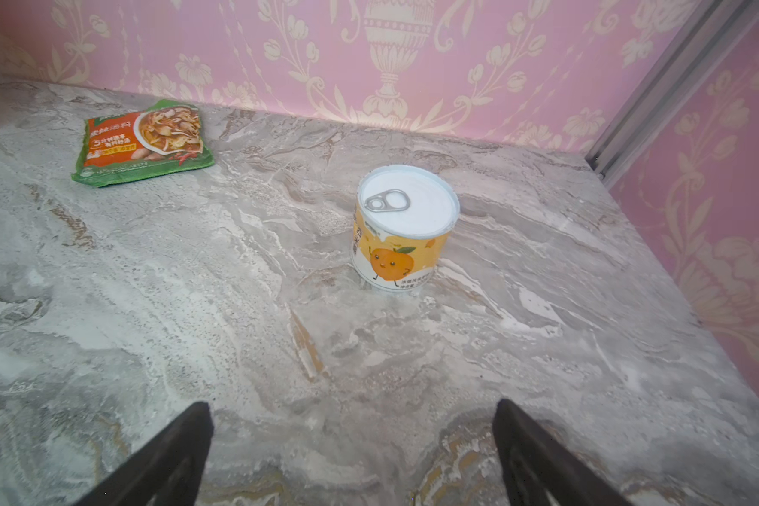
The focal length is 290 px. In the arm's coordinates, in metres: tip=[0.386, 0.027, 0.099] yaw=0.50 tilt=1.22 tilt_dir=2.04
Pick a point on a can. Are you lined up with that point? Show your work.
Can: at (405, 227)
Spot straight below the gripper: (334, 466)
Offset right in the picture ≈ 0.042 m
Offset up in the picture ≈ 0.117 m
Picture right, in the arm's axes = (cos(yaw), sin(yaw)) = (cos(0.50), sin(0.50)) = (0.878, 0.479)
Picture up, in the arm's axes = (-sin(yaw), cos(yaw)) = (-0.479, 0.878)
Move = offset right × picture right + offset up × picture up = 0.042 × (0.878, 0.479) + 0.117 × (-0.479, 0.878) = (-0.019, 0.123) m
Target = tip + move = (0.386, 0.027) + (-0.019, 0.123) = (0.367, 0.150) m
Length of the move = √((-0.019)² + 0.123²) = 0.124 m
Lined up (within 0.02 m)? 0.124 ≥ 0.02, so no
